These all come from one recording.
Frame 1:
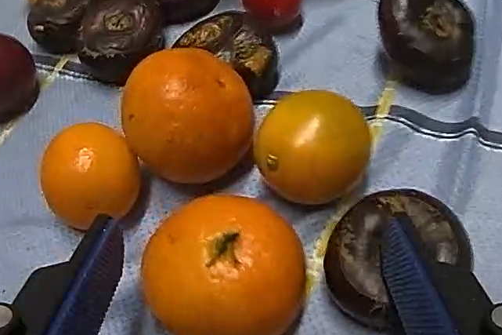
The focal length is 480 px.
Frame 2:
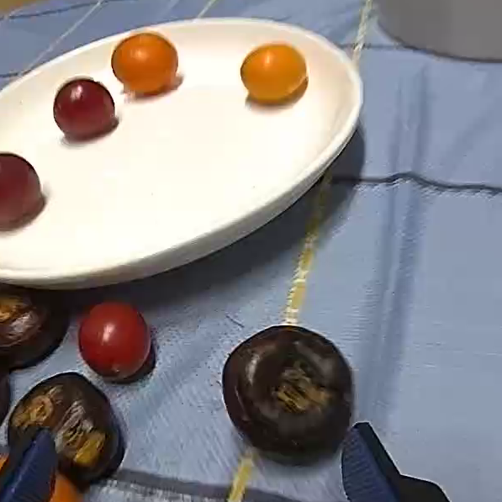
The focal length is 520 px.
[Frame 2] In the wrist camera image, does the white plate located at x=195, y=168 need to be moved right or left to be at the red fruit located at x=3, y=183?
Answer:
left
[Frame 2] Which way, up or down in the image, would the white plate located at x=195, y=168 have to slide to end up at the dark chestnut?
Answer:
down
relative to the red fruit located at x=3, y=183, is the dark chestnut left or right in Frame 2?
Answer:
right
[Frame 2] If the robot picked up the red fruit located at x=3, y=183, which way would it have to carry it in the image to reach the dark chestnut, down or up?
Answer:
down
